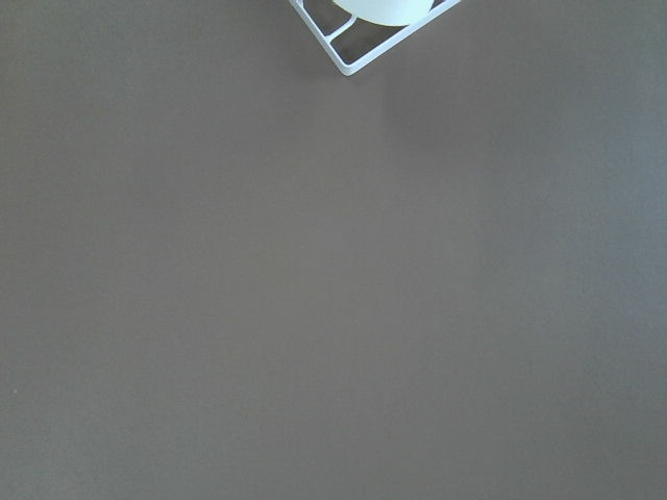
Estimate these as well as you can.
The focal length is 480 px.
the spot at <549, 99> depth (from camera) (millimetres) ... 343
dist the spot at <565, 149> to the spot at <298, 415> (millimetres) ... 262
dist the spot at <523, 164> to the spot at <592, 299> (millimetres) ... 105
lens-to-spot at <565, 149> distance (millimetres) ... 341
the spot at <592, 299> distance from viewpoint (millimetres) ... 335
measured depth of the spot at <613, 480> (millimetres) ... 328
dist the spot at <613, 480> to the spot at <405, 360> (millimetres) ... 163
